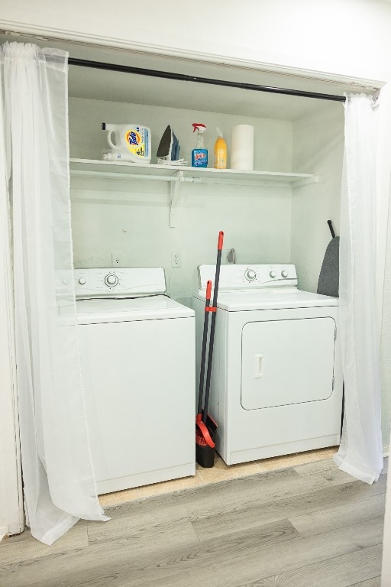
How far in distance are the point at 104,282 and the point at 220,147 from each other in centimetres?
115

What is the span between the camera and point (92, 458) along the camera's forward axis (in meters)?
1.86

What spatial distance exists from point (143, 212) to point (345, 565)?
7.10 ft

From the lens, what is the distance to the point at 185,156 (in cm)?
266

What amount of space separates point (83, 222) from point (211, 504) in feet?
5.92

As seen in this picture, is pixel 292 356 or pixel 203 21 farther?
pixel 292 356

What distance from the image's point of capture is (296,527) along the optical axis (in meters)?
1.71

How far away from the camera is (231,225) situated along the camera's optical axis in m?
2.80

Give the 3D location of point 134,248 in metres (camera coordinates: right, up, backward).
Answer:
(-0.41, 0.30, -2.60)

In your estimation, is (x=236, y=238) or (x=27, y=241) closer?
(x=27, y=241)

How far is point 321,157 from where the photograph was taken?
8.57 ft

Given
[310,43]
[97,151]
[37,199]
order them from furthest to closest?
[97,151] > [310,43] > [37,199]

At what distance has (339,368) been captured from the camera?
7.53ft

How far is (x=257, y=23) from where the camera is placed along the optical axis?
5.79 feet

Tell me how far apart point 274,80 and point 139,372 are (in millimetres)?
1717

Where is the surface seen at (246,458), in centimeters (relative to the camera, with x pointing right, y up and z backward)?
(29, -95, -219)

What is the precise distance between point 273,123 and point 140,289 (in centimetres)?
160

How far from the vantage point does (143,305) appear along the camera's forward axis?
2.11m

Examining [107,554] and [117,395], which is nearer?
[107,554]

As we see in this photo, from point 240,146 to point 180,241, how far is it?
740mm

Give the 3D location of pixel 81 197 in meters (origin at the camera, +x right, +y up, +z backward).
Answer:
(-0.73, 0.62, -2.46)

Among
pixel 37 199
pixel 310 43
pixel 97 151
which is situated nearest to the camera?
pixel 37 199

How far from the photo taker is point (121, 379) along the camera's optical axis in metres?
1.86
